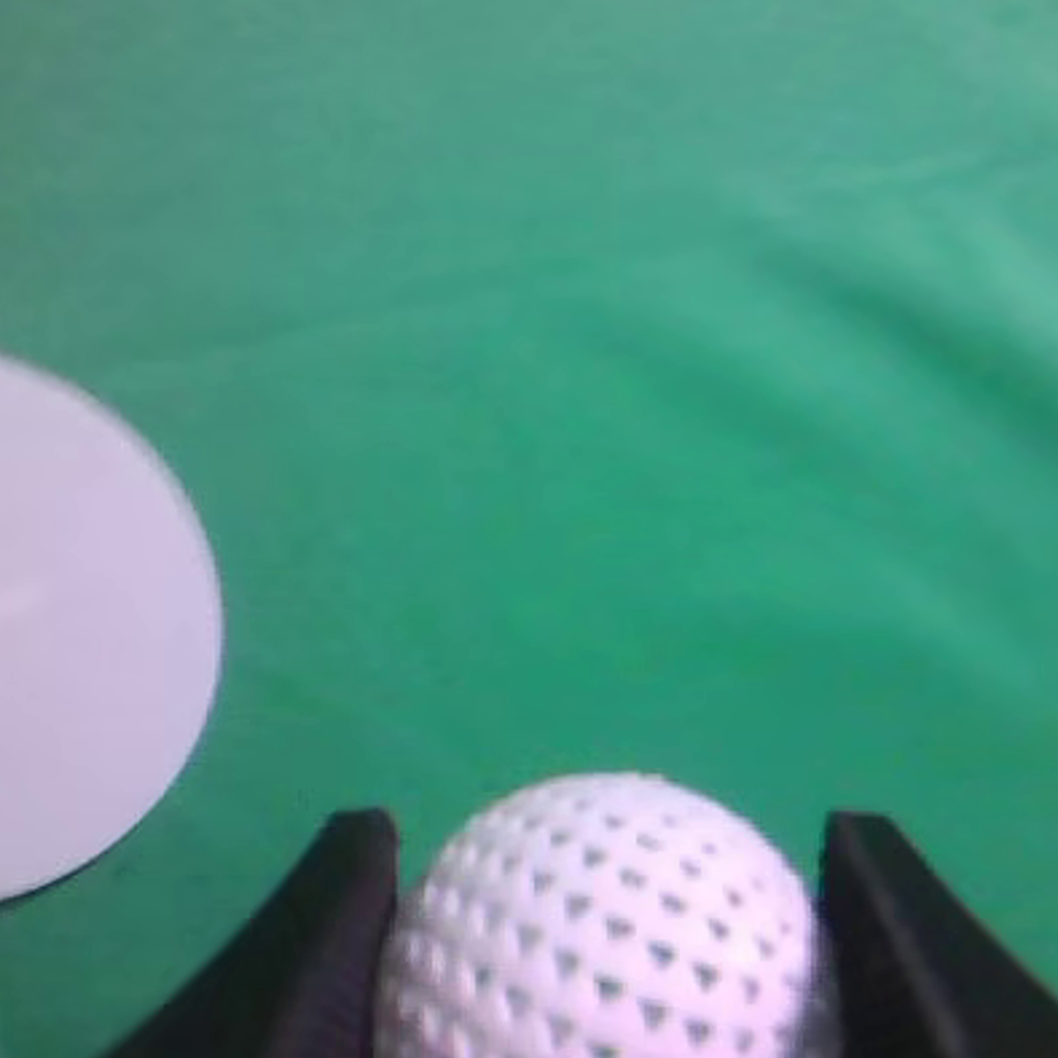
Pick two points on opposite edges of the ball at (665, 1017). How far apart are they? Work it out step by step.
Actual span ≈ 3.5 cm
Endpoints: (377, 1017), (836, 1017)
Apparent span = 836 - 377 = 459 px
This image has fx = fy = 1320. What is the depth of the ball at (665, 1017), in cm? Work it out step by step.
Distance = focal length × actual span / apparent span = 1320 × 3.5 / 459 = 10.1 cm
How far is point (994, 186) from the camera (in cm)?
27.4
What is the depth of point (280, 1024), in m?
0.082
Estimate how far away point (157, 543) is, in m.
0.277
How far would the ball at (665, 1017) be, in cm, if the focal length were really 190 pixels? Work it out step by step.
Distance = focal length × actual span / apparent span = 190 × 3.5 / 459 = 1.4 cm
